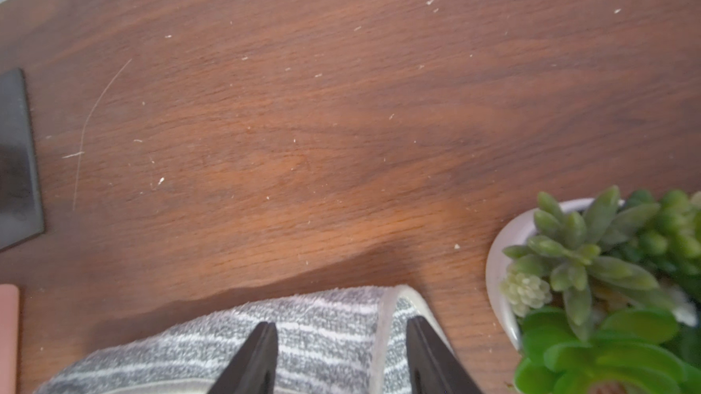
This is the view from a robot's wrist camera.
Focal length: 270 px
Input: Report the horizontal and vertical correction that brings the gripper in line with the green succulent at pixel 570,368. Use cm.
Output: 8.1 right; 0.4 down
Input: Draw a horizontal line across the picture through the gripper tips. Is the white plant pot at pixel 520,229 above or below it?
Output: above
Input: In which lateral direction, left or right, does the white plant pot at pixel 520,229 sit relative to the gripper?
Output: right
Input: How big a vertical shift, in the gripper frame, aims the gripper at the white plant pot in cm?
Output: 1.2 up
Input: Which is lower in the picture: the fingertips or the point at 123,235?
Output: the fingertips
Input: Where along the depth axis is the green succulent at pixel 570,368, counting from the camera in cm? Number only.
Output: 8.9
